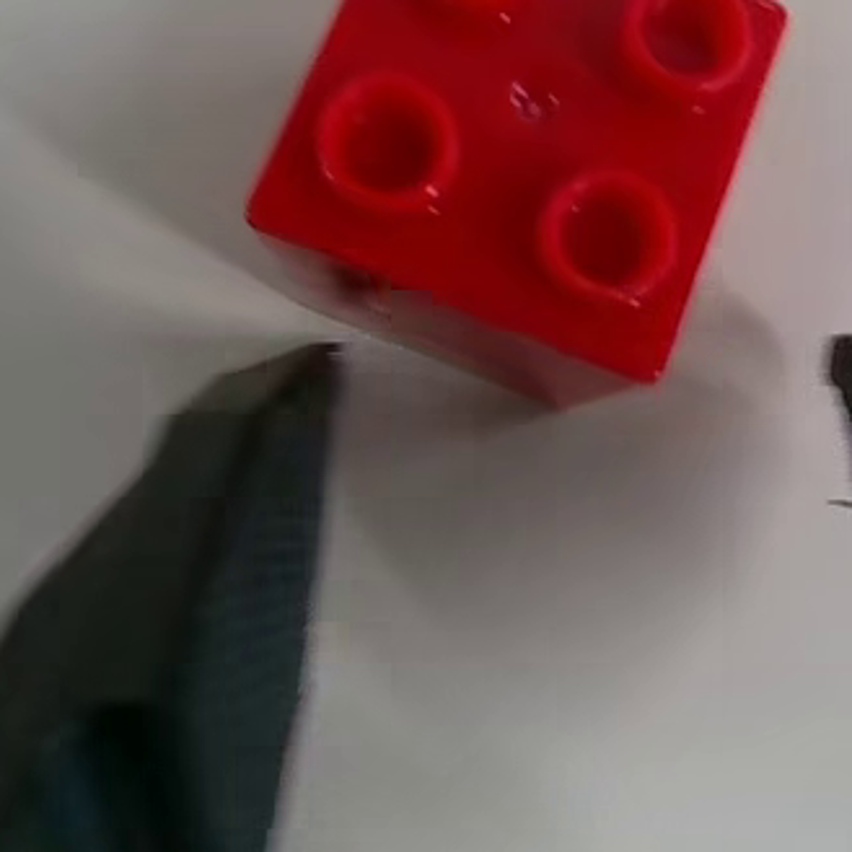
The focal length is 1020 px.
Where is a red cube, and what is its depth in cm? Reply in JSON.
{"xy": [495, 179], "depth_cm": 8.4}
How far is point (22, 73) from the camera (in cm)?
10.9
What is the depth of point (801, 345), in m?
0.105
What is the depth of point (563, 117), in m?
0.086
